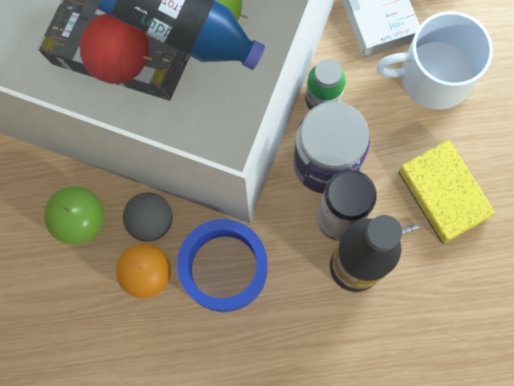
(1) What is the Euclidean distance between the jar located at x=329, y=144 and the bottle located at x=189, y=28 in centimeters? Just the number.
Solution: 18.7
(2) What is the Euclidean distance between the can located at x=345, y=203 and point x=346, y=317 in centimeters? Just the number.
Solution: 17.0
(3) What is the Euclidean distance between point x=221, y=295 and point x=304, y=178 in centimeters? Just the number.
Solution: 16.5
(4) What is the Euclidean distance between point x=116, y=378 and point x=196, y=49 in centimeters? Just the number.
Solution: 37.7
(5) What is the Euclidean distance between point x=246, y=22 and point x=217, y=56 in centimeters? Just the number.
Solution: 16.7
